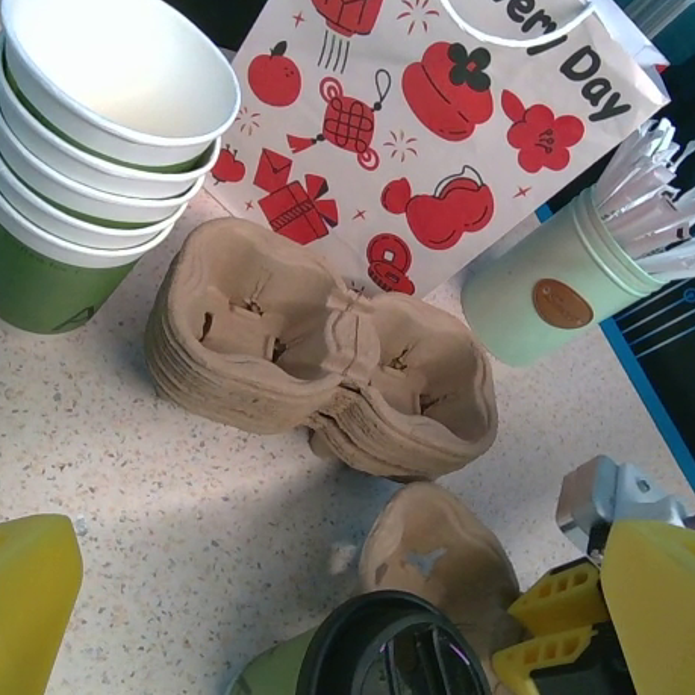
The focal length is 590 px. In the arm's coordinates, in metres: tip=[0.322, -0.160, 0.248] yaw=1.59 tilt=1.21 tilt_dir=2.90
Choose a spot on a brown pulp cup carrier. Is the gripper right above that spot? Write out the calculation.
Brown pulp cup carrier: pixel (262, 342)
Going straight down, the gripper lands at: (28, 690)
Offset right in the picture ~ 0.067 m
Offset up in the picture ~ 0.179 m
Picture right, in the arm's axes = (cos(yaw), sin(yaw)) = (cos(1.59), sin(1.59)) = (-0.019, 1.000)
Picture up, in the arm's axes = (-sin(yaw), cos(yaw)) = (-1.000, -0.019)
Move = offset right * picture right + offset up * picture up = 0.067 * (-0.019, 1.000) + 0.179 * (-1.000, -0.019) = (-0.180, 0.064) m
Target = tip + move = (0.322, -0.160) + (-0.180, 0.064) = (0.142, -0.096) m
Distance to move = sqrt((-0.180)**2 + 0.064**2) = 0.191 m
Lined up (within 0.02 m)? 0.191 >= 0.02, so no
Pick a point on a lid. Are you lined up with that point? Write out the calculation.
Lid: pixel (386, 642)
Going straight down, the gripper lands at: (28, 690)
Offset right in the picture ~ 0.099 m
Offset up in the picture ~ 0.012 m
Picture right, in the arm's axes = (cos(yaw), sin(yaw)) = (cos(1.59), sin(1.59)) = (-0.019, 1.000)
Picture up, in the arm's axes = (-sin(yaw), cos(yaw)) = (-1.000, -0.019)
Move = offset right * picture right + offset up * picture up = 0.099 * (-0.019, 1.000) + 0.012 * (-1.000, -0.019) = (-0.014, 0.099) m
Target = tip + move = (0.322, -0.160) + (-0.014, 0.099) = (0.308, -0.061) m
Distance to move = sqrt((-0.014)**2 + 0.099**2) = 0.100 m
Lined up (within 0.02 m)? 0.100 >= 0.02, so no
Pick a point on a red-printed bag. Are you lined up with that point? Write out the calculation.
Red-printed bag: pixel (424, 103)
Going straight down, the gripper lands at: (28, 690)
Offset right in the picture ~ 0.102 m
Offset up in the picture ~ 0.299 m
Picture right, in the arm's axes = (cos(yaw), sin(yaw)) = (cos(1.59), sin(1.59)) = (-0.019, 1.000)
Picture up, in the arm's axes = (-sin(yaw), cos(yaw)) = (-1.000, -0.019)
Move = offset right * picture right + offset up * picture up = 0.102 * (-0.019, 1.000) + 0.299 * (-1.000, -0.019) = (-0.301, 0.096) m
Target = tip + move = (0.322, -0.160) + (-0.301, 0.096) = (0.021, -0.064) m
Distance to move = sqrt((-0.301)**2 + 0.096**2) = 0.316 m
Lined up (within 0.02 m)? 0.316 >= 0.02, so no
